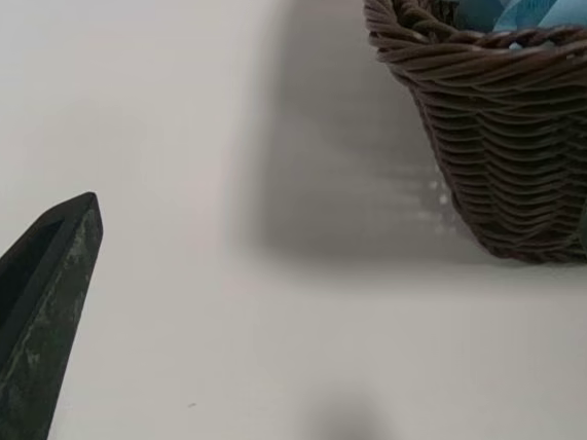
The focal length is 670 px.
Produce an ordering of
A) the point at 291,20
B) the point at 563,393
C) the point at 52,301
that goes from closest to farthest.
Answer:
the point at 52,301 < the point at 563,393 < the point at 291,20

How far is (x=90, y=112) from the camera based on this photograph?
1.215ft

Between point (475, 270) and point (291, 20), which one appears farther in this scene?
point (291, 20)

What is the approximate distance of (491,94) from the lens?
7.50 inches

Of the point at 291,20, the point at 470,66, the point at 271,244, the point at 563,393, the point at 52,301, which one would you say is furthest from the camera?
the point at 291,20

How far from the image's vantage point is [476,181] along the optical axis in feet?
0.768

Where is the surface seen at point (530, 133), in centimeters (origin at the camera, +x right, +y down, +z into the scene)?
(7.2, -2.6, 20.2)

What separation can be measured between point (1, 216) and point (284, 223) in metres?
0.138

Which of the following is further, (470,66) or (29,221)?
(29,221)

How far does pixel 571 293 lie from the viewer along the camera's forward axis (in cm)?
25.3

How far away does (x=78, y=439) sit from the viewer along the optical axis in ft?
0.756

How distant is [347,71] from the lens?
1.217 feet

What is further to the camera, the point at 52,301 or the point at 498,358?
the point at 498,358

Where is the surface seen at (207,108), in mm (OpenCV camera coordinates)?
(-47, -61, 362)

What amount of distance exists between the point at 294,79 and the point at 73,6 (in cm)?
19.3

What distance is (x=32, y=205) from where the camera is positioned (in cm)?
31.9

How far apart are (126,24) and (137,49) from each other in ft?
0.113

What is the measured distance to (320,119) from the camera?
13.50 inches

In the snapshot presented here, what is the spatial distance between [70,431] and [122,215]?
10.6 centimetres

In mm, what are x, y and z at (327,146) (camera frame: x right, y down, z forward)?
(17, -36, 328)

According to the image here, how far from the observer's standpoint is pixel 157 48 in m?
0.412

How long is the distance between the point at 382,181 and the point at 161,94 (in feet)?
0.480

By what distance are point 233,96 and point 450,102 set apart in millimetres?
188
